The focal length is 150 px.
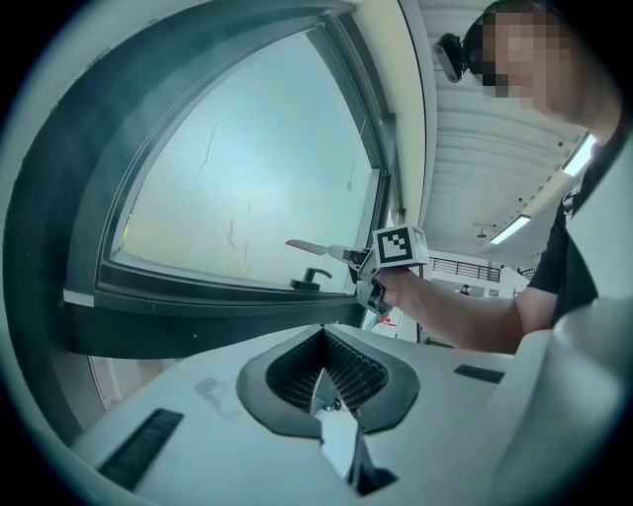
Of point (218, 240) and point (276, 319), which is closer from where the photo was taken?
point (218, 240)

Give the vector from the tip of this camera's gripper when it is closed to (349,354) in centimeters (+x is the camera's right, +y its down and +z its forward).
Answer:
(0.9, 0.5, -3.4)

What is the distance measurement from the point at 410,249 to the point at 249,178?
0.996 feet

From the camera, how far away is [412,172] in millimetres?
1556

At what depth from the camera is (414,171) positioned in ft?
5.002

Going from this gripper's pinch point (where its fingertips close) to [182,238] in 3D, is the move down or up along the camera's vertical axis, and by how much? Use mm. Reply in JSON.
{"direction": "up", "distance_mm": 74}

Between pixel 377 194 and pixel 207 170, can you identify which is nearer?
pixel 207 170

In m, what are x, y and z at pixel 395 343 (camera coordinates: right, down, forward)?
(0.044, 0.053, 0.073)

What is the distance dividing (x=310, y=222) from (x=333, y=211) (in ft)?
0.461

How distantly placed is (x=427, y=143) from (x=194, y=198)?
1.932m

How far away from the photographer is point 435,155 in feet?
4.454

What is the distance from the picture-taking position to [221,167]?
203 mm

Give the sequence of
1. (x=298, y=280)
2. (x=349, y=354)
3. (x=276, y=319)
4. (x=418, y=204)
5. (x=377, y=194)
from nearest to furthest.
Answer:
1. (x=349, y=354)
2. (x=276, y=319)
3. (x=298, y=280)
4. (x=377, y=194)
5. (x=418, y=204)

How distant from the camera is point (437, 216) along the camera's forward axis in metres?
2.598

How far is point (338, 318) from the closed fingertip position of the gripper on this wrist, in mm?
491

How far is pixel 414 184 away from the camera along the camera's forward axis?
5.707ft

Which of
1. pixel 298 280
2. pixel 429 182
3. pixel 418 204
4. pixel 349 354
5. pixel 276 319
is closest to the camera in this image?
pixel 349 354

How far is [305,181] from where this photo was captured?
37.6 centimetres

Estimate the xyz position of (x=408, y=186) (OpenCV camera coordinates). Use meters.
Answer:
(1.269, -0.940, 1.834)

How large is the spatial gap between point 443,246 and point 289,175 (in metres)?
4.802

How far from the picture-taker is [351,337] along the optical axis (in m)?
0.084

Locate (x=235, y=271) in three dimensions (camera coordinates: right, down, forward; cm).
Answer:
(-15.5, 3.5, 25.7)

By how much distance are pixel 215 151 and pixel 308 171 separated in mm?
244

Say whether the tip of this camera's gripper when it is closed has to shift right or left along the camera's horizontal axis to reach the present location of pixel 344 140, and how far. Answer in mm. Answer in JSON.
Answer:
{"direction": "right", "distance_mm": 94}

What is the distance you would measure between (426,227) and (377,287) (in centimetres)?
400.1

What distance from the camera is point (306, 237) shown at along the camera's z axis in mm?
414

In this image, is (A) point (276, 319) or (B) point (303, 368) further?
(A) point (276, 319)
